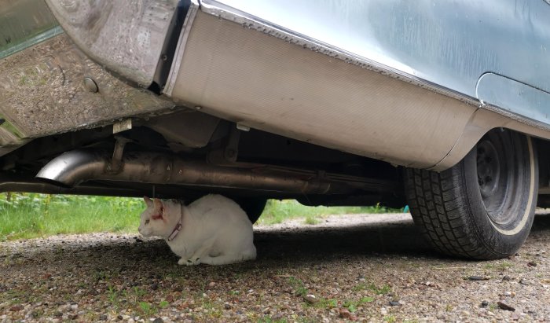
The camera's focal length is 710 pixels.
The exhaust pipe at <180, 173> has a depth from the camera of 2.14 m.
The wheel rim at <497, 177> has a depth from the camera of 2.65 m.
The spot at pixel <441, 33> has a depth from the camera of 2.09 m.
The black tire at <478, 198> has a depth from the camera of 2.42 m.
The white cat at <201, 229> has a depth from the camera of 2.46 m.
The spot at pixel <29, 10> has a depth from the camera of 1.85 m.
